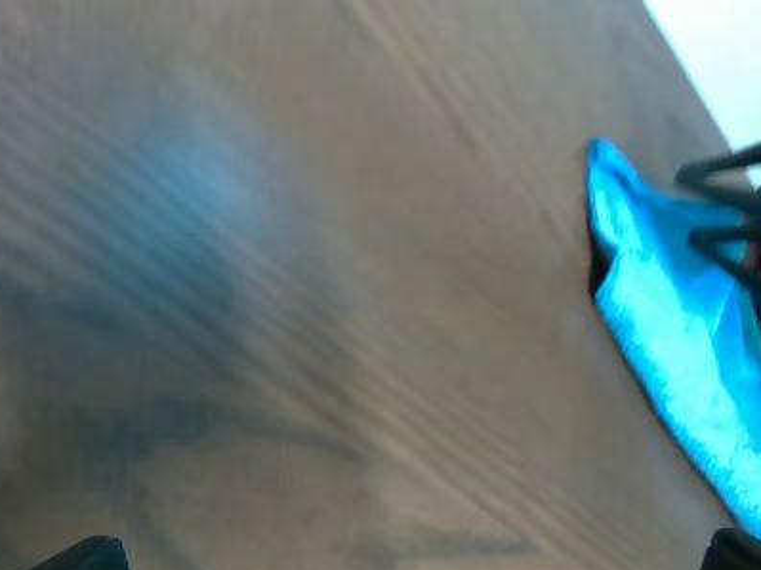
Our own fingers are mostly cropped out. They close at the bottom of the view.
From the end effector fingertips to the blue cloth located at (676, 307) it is 0.380 m.
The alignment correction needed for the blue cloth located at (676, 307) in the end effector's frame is 0.185 m to the right and 0.091 m down.
